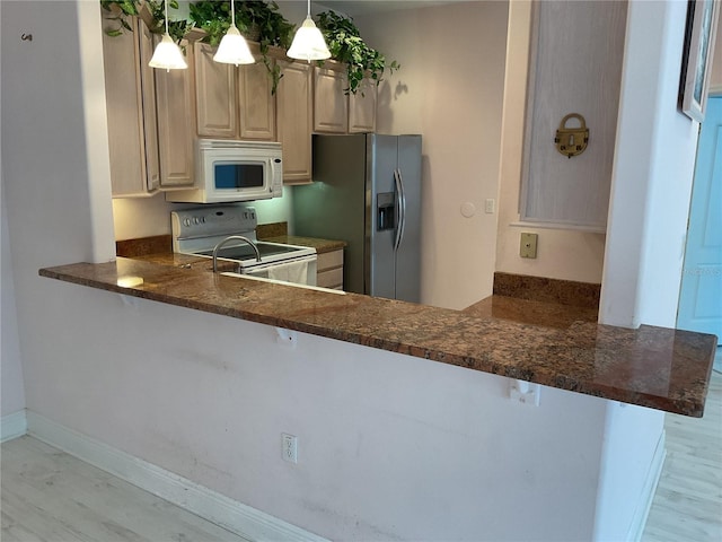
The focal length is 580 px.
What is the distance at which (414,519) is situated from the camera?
1829mm

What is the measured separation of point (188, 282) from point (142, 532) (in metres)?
1.02

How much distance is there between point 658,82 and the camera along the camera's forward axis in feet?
4.90

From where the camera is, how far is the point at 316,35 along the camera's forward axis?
8.14ft

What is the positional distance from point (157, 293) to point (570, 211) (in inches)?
58.2

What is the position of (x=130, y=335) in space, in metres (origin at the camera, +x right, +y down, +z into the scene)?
(-1.00, 0.28, 2.50)

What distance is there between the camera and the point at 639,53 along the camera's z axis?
150 cm

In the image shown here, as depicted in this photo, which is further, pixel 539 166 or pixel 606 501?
pixel 539 166

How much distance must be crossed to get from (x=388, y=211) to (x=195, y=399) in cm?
245

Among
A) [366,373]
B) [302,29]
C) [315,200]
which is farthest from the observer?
[315,200]

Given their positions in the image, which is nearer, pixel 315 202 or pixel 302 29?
pixel 302 29

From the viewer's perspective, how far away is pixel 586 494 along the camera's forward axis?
1.54 meters

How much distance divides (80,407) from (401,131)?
3.25 m

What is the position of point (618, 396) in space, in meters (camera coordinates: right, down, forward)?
(0.55, 0.27, 1.24)

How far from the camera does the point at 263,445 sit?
2.14 m

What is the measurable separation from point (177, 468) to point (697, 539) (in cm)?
214

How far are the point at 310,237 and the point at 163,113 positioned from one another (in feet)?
5.28

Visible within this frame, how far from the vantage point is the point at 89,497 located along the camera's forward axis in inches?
99.6

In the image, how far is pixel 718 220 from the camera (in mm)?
4469

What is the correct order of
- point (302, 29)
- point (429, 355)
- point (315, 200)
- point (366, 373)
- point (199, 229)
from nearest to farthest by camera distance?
point (429, 355) → point (366, 373) → point (302, 29) → point (199, 229) → point (315, 200)

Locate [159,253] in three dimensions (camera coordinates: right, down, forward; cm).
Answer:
(-126, -11, 361)

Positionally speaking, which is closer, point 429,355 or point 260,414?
point 429,355

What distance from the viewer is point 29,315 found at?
9.77 ft
